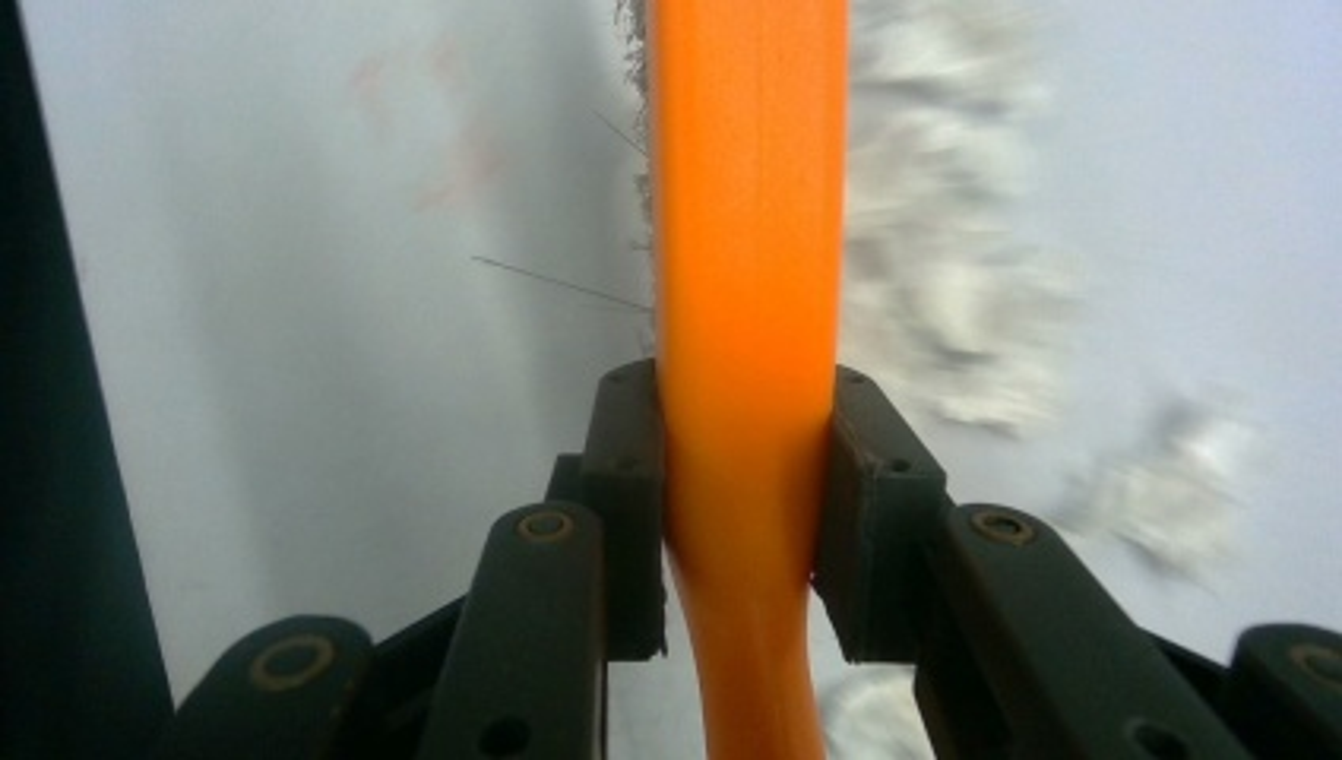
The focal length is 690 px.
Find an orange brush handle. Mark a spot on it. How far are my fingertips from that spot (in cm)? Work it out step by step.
Where the fingertips would meet: at (723, 432), depth ~ 11.2 cm
Orange brush handle: at (748, 55), depth ~ 7.6 cm
Ahead = object depth - fingertip depth = 7.6 - 11.2 = -3.6 cm
Right of the fingertips ~ 0.0 cm
Down from the fingertips ~ -4.5 cm
Straight-line distance = sqrt(ahead**2 + right**2 + down**2) = sqrt((-3.6)**2 + 0.0**2 + (-4.5)**2) = 5.8 cm
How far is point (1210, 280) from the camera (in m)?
0.198
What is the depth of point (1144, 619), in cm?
18.6
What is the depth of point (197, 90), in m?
0.192
